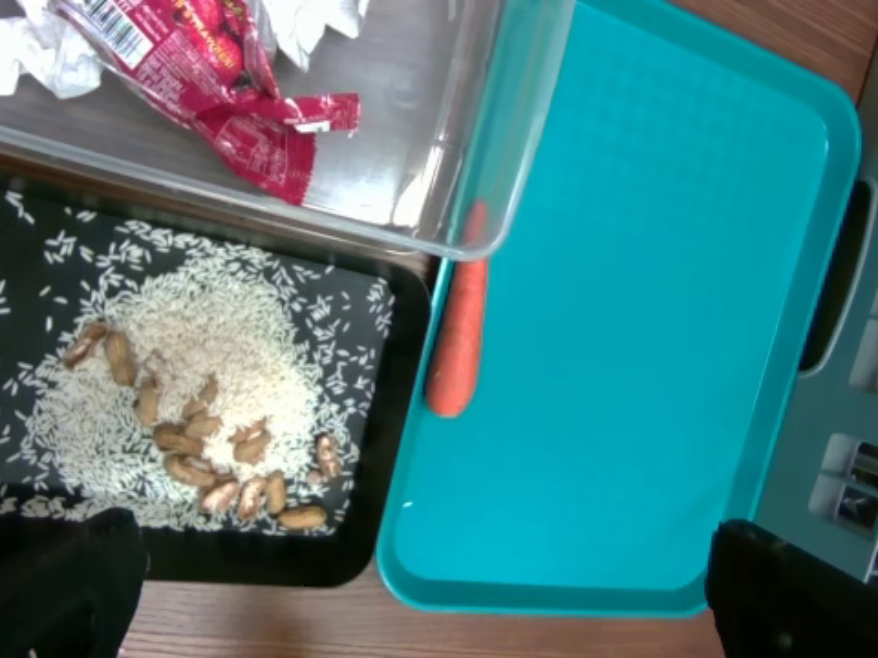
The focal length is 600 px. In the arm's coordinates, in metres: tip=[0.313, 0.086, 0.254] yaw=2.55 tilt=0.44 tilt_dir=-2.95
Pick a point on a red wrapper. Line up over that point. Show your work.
Red wrapper: pixel (183, 46)
Where the gripper would land: (280, 324)
Error right in the image ≈ -0.043 m
Error up in the image ≈ 0.134 m
Image right, in the arm's axes = (cos(yaw), sin(yaw)) = (cos(2.55), sin(2.55)) = (-0.830, 0.558)
Image up, in the arm's axes = (-sin(yaw), cos(yaw)) = (-0.558, -0.830)
Move = error right × image right + error up × image up = -0.043 × (-0.830, 0.558) + 0.134 × (-0.558, -0.830) = (-0.039, -0.135) m
Goal = tip + move = (0.313, 0.086) + (-0.039, -0.135) = (0.274, -0.049) m
Length of the move = √((-0.039)² + (-0.135)²) = 0.141 m
Lined up before the move (within 0.02 m)? 0.141 ≥ 0.02, so no
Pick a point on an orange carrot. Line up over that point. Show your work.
Orange carrot: pixel (452, 381)
Where the gripper would land: (280, 324)
Error right in the image ≈ 0.096 m
Error up in the image ≈ -0.034 m
Image right, in the arm's axes = (cos(yaw), sin(yaw)) = (cos(2.55), sin(2.55)) = (-0.830, 0.558)
Image up, in the arm's axes = (-sin(yaw), cos(yaw)) = (-0.558, -0.830)
Move = error right × image right + error up × image up = 0.096 × (-0.830, 0.558) + (-0.034) × (-0.558, -0.830) = (-0.061, 0.082) m
Goal = tip + move = (0.313, 0.086) + (-0.061, 0.082) = (0.252, 0.168) m
Length of the move = √((-0.061)² + 0.082²) = 0.102 m
Lined up before the move (within 0.02 m)? 0.102 ≥ 0.02, so no
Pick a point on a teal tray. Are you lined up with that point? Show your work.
Teal tray: pixel (566, 492)
Where the gripper would land: (280, 324)
Error right in the image ≈ 0.194 m
Error up in the image ≈ -0.127 m
Image right, in the arm's axes = (cos(yaw), sin(yaw)) = (cos(2.55), sin(2.55)) = (-0.830, 0.558)
Image up, in the arm's axes = (-sin(yaw), cos(yaw)) = (-0.558, -0.830)
Move = error right × image right + error up × image up = 0.194 × (-0.830, 0.558) + (-0.127) × (-0.558, -0.830) = (-0.090, 0.214) m
Goal = tip + move = (0.313, 0.086) + (-0.090, 0.214) = (0.223, 0.300) m
Length of the move = √((-0.090)² + 0.214²) = 0.232 m
Lined up (within 0.02 m)? 0.232 ≥ 0.02, so no
